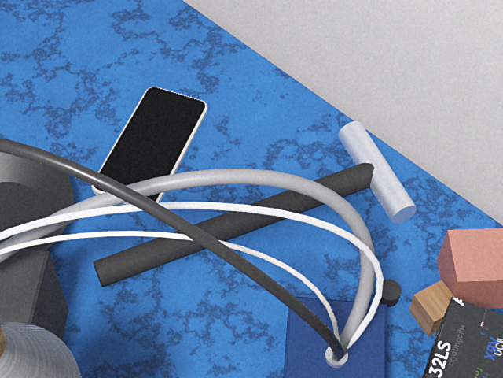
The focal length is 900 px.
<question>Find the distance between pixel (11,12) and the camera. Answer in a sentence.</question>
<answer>I'd estimate 1.012 meters.</answer>
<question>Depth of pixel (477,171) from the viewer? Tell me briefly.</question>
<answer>Roughly 1.249 meters.</answer>
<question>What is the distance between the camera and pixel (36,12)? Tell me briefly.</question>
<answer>1.011 meters from the camera.</answer>
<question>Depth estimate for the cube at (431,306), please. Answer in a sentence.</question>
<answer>It's 0.775 meters away.</answer>
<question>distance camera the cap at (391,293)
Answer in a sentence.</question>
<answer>Its depth is about 0.800 meters.</answer>
